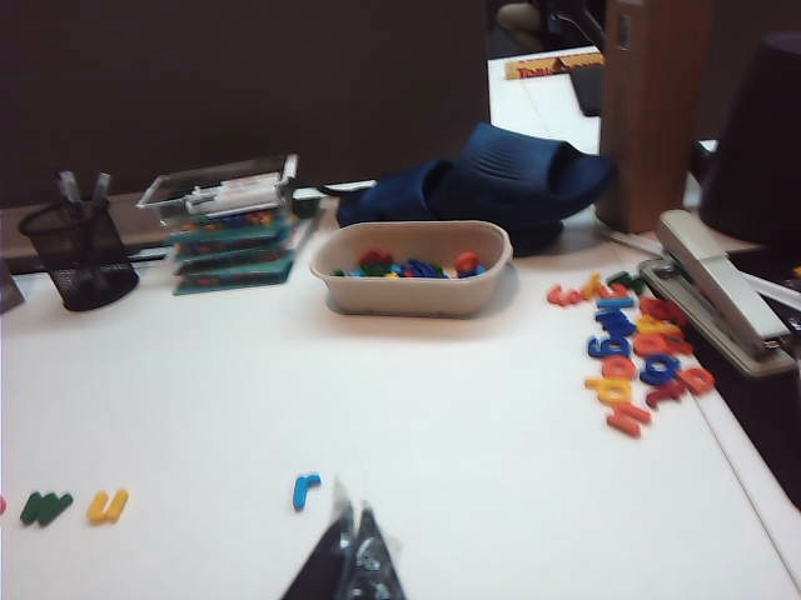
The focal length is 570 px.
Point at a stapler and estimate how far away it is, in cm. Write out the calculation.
Location: (714, 289)
Opposite edges: (656, 230), (772, 374)
Apparent size = sqrt((772 - 656)**2 + (374 - 230)**2) = 185 px
True size ~ 15.3 cm
Depth = focal length * true size / apparent size = 570 * 15.3 / 185 = 47.1 cm
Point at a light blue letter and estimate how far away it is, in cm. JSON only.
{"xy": [303, 489], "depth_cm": 37.7}
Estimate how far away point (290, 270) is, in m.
0.643
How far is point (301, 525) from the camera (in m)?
0.360
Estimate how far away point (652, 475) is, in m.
0.356
